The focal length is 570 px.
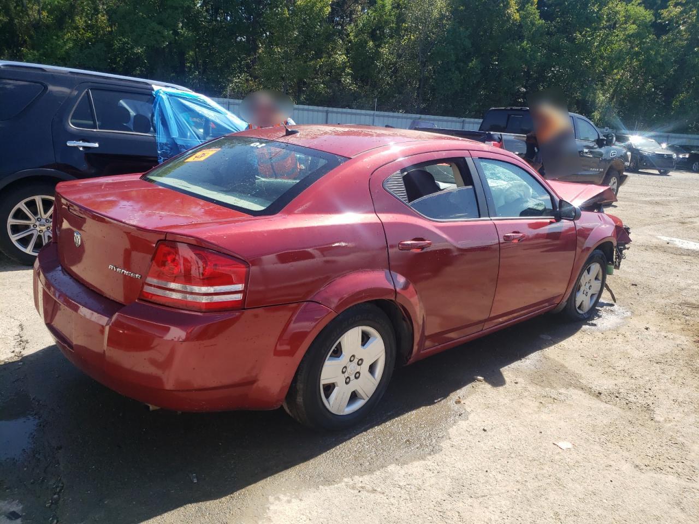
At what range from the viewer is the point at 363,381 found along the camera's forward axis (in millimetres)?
3178

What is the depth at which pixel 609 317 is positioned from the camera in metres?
5.51

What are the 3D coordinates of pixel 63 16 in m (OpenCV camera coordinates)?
(-12.63, -10.85, 25.08)

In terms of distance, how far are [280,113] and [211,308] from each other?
9887 mm

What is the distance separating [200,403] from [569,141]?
11133mm

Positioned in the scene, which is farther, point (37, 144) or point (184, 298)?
point (37, 144)

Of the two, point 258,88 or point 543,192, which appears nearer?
point 543,192

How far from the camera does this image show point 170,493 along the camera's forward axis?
2.56m

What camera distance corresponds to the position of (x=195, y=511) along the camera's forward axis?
2459 mm

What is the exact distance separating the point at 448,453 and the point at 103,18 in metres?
28.6

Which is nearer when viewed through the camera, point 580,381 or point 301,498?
point 301,498

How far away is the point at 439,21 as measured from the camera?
28703 millimetres

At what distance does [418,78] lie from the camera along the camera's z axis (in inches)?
1184

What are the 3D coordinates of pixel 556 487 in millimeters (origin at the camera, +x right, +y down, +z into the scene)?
(1036, 1129, 2850)

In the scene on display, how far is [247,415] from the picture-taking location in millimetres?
3283

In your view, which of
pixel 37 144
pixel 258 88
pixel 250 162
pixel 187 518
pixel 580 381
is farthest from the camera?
pixel 258 88

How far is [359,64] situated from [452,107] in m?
5.70

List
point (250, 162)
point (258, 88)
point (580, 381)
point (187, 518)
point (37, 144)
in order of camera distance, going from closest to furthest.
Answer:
point (187, 518), point (250, 162), point (580, 381), point (37, 144), point (258, 88)

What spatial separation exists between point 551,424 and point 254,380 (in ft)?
6.24

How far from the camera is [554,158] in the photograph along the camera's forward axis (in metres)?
11.2

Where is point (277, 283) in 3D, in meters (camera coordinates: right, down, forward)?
(-0.33, 0.10, 2.60)

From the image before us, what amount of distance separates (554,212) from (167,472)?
3.29 metres

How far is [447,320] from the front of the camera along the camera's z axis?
358cm
